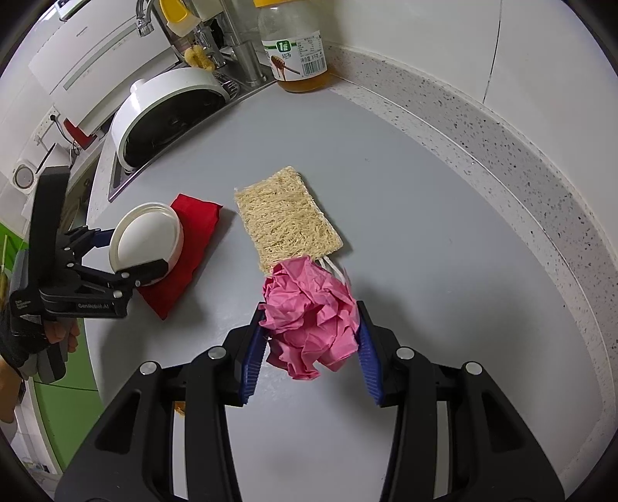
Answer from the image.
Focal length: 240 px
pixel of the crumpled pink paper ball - x=309, y=321
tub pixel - x=147, y=232
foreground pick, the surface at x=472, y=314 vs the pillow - not visible
